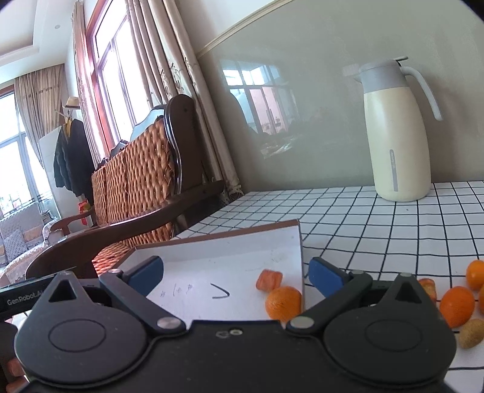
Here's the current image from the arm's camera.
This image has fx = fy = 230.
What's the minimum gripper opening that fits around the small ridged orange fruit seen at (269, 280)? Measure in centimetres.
2.9

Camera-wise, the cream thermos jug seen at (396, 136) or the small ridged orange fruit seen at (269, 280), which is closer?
small ridged orange fruit

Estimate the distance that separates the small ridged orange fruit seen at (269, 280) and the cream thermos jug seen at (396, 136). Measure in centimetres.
33.1

